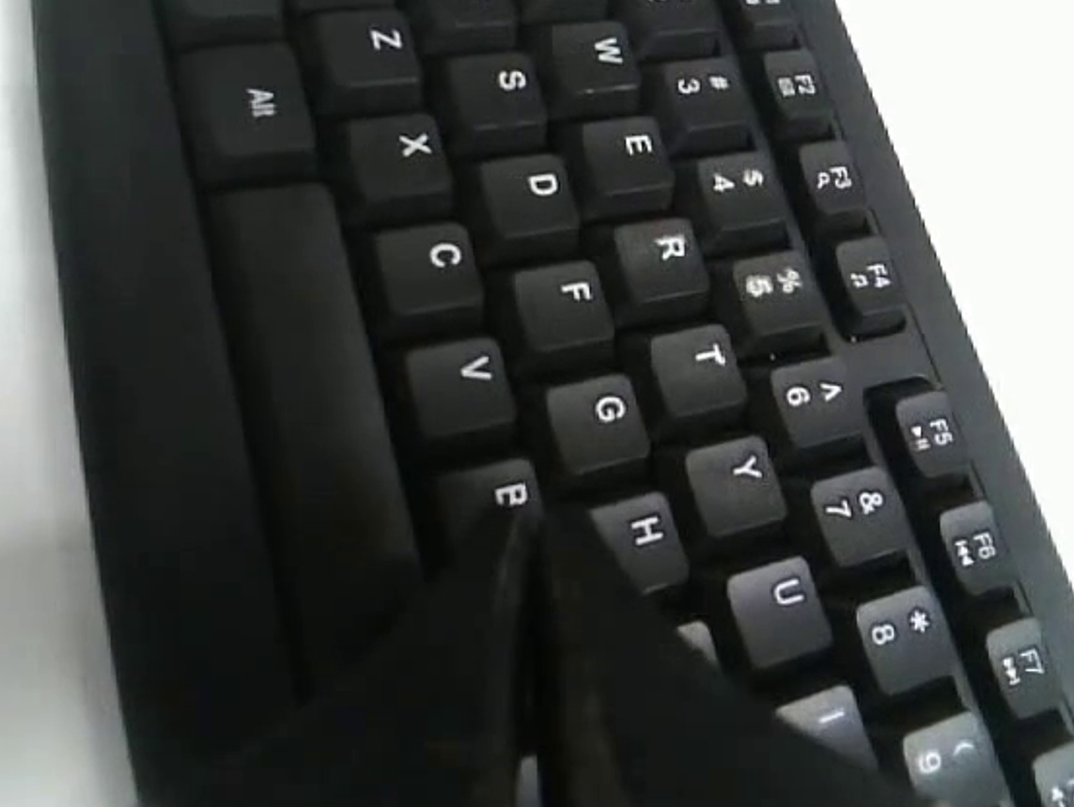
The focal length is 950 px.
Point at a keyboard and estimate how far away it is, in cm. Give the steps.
Location: (450, 225)
Edge pixels: (76, 395), (989, 395)
Size in pixels = 989 - 76 = 913 px
Actual size ≈ 15.0 cm
Distance = focal length × actual size / size in pixels = 950 × 15.0 / 913 = 15.6 cm
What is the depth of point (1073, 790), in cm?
14.8
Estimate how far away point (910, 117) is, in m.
0.212
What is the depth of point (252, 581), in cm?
12.8
